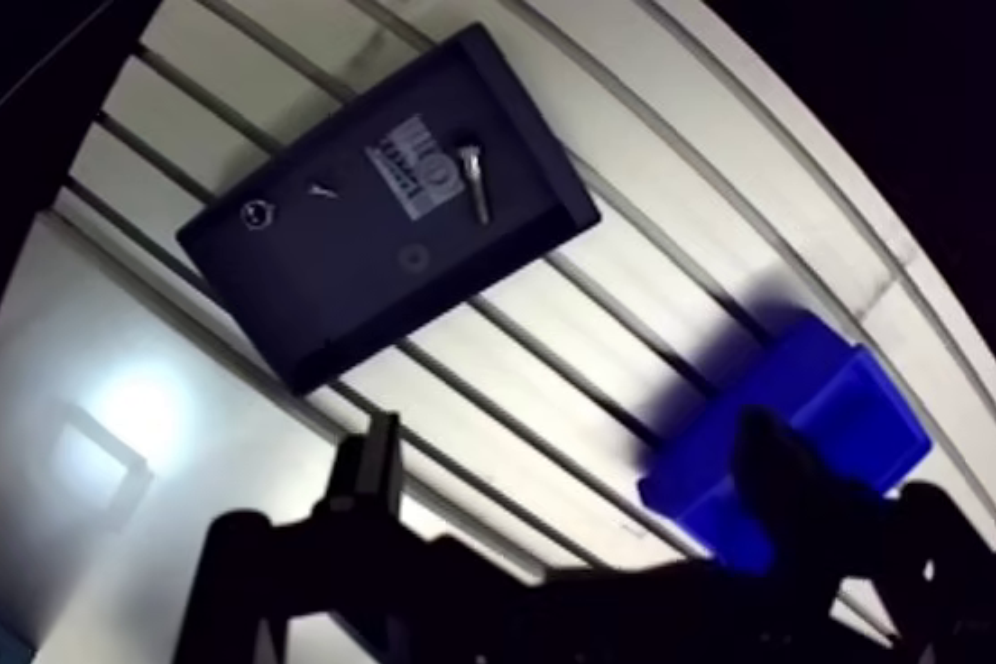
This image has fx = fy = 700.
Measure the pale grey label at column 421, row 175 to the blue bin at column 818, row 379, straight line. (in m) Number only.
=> 0.25
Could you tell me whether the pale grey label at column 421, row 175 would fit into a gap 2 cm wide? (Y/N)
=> N
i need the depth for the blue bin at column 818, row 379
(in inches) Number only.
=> 14
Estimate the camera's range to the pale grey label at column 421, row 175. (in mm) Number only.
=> 380
